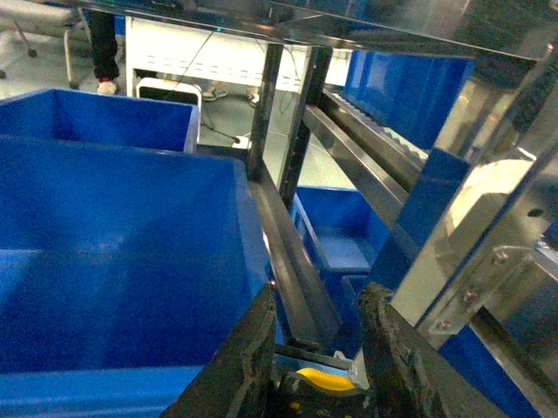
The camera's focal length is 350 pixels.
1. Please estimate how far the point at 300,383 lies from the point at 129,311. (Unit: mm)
426 millimetres
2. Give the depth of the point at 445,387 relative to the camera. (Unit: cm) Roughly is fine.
6 centimetres
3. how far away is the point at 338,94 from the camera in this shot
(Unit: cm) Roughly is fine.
98 centimetres
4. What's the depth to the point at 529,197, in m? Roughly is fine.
0.26 metres
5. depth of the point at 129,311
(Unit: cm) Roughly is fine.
45 centimetres
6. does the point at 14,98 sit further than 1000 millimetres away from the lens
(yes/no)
no
